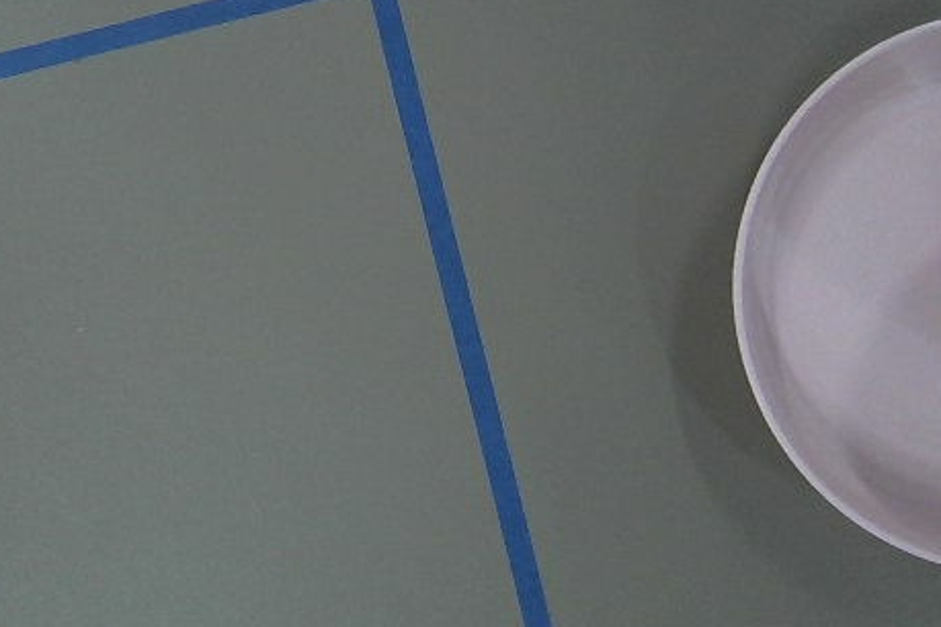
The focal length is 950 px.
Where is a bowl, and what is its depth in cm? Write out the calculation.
Pixel: (921, 441)
Edge pixels: (894, 37), (894, 544)
Span in pixels = 544 - 37 = 507 px
Physical span ≈ 18.0 cm
Depth = focal length · physical span / span in pixels = 950 · 18.0 / 507 = 33.7 cm
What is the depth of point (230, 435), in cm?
37.0
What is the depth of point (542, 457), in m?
0.367
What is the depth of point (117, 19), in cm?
37.6
